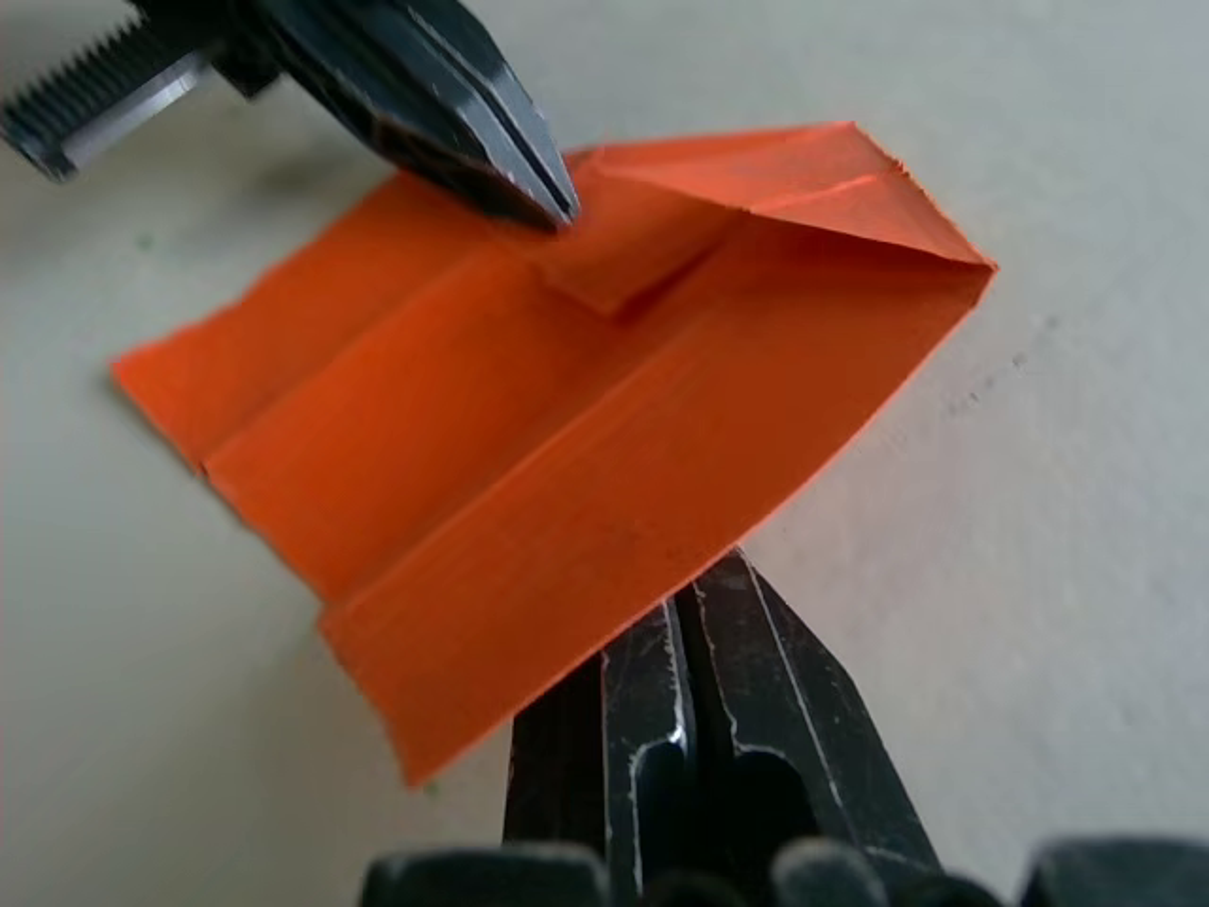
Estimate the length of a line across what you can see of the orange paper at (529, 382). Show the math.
Physical size ≈ 12.5 cm
Edge pixels: (285, 561), (865, 138)
Size in pixels = sqrt((865 - 285)^2 + (561 - 138)^2) = 718 px
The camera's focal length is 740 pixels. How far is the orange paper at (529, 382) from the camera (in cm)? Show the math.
Depth = focal length * physical size / size in pixels = 740 * 12.5 / 718 = 12.9 cm
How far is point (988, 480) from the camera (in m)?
0.107
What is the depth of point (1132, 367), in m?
0.115
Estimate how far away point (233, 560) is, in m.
0.124
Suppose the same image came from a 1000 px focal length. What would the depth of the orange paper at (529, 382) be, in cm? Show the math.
Depth = focal length * physical size / size in pixels = 1000 * 12.5 / 718 = 17.4 cm
